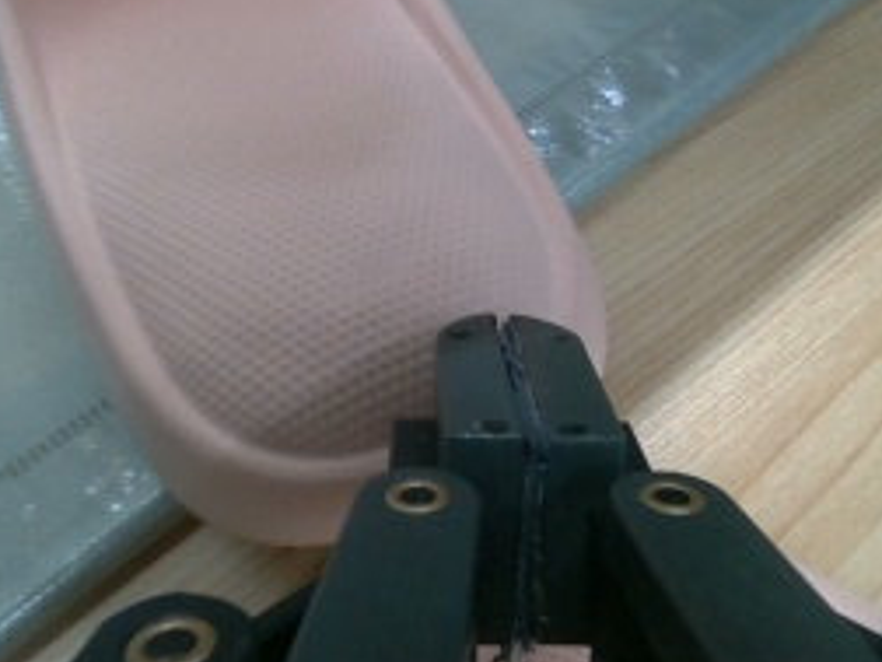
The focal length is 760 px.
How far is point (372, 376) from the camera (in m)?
0.106
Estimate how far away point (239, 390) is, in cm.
10.3
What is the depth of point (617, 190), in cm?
17.9
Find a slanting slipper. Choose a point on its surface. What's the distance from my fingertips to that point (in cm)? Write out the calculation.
Where the fingertips would meet: at (485, 359), depth ~ 10.8 cm
Slanting slipper: at (306, 208), depth ~ 11.7 cm
Ahead = object depth - fingertip depth = 11.7 - 10.8 = 0.9 cm
Right of the fingertips ~ -2.7 cm
Down from the fingertips ~ -2.4 cm
Straight-line distance = sqrt(ahead**2 + right**2 + down**2) = sqrt(0.9**2 + (-2.7)**2 + (-2.4)**2) = 3.7 cm
